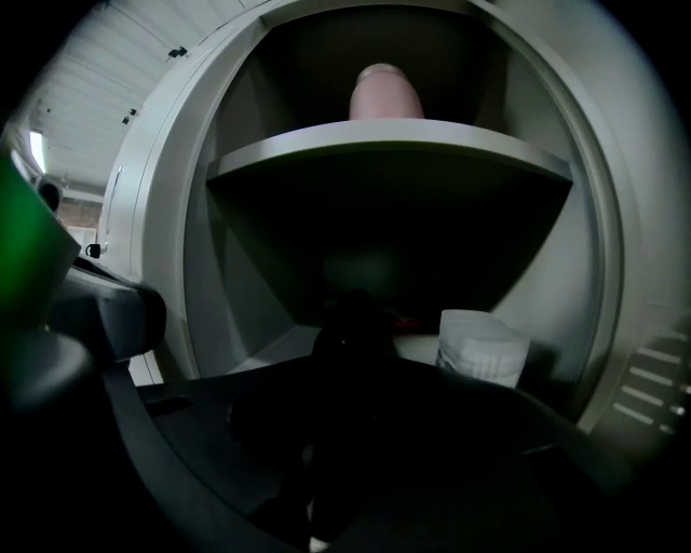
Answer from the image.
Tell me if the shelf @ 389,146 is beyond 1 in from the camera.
yep

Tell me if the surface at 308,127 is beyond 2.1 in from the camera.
yep

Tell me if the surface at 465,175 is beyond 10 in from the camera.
nope

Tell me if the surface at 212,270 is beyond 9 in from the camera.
nope

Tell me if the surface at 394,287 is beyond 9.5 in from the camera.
yep

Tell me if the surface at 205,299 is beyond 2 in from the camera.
yep

